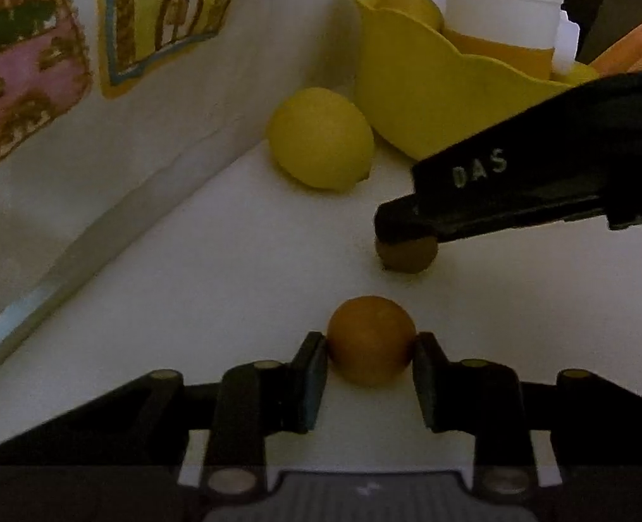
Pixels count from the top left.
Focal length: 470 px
[request] Taking 10 cm as the threshold, is the surface at (296, 240) beyond it from the camera? (Y/N)
[reply] Y.
[request] Taking 9 cm as the threshold, is the surface at (481, 312) beyond it from the camera? (Y/N)
[reply] Y.
[request] Taking 13 cm as the threshold, is the surface at (573, 73) beyond it from the camera? (Y/N)
[reply] Y.
